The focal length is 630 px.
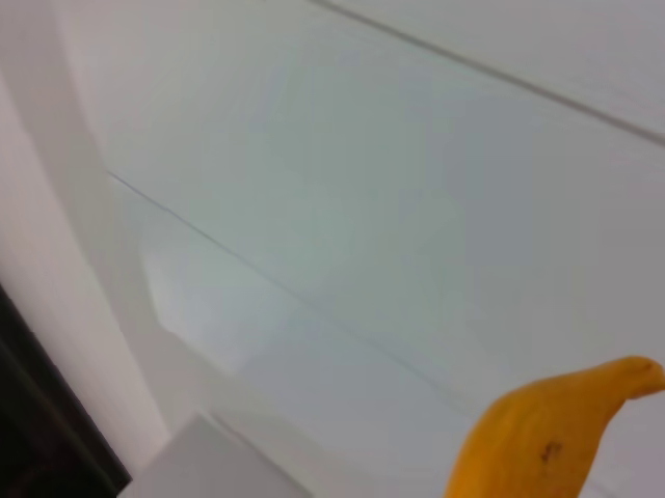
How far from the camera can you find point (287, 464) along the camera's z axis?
1134 mm

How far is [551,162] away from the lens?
37.2 centimetres

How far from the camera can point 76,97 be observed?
74.2cm

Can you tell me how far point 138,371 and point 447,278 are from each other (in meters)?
1.094

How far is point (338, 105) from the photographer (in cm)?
45.7

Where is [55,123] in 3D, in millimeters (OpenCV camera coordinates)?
(-373, -168, 835)

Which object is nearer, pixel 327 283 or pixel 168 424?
pixel 327 283

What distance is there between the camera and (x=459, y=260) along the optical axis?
0.475 metres

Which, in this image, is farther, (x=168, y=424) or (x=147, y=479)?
(x=168, y=424)

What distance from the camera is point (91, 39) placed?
639 millimetres

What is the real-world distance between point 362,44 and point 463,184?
0.374 ft

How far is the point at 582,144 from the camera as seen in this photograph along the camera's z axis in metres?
0.353

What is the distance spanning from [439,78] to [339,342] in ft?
1.206

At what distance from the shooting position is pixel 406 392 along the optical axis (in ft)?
2.160

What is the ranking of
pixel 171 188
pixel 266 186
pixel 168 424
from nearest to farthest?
1. pixel 266 186
2. pixel 171 188
3. pixel 168 424

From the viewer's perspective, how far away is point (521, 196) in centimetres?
40.1

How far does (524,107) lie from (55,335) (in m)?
1.728

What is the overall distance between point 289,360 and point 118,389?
1051 mm

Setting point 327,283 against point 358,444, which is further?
point 358,444

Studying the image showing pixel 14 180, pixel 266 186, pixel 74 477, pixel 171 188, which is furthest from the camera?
pixel 74 477

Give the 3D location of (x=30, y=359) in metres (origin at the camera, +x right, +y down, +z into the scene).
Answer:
(-1.036, 0.364, 2.132)

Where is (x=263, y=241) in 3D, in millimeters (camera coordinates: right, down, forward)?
(-79, -10, 652)

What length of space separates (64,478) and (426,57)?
3041 mm
